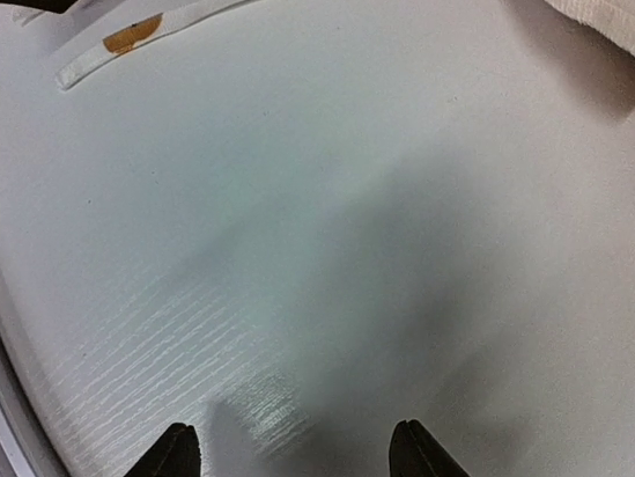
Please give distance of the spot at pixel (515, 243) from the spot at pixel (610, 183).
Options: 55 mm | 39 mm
55 mm
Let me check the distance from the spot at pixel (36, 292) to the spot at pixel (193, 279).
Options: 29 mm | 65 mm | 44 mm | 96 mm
65 mm
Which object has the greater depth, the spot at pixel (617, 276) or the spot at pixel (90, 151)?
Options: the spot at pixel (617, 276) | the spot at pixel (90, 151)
the spot at pixel (90, 151)
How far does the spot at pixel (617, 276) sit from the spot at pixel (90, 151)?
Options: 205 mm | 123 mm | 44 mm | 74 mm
205 mm
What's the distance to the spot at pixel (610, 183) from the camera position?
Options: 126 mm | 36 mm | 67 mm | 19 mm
126 mm
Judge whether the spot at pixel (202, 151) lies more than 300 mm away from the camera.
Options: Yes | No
No
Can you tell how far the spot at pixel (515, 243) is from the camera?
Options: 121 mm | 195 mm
121 mm
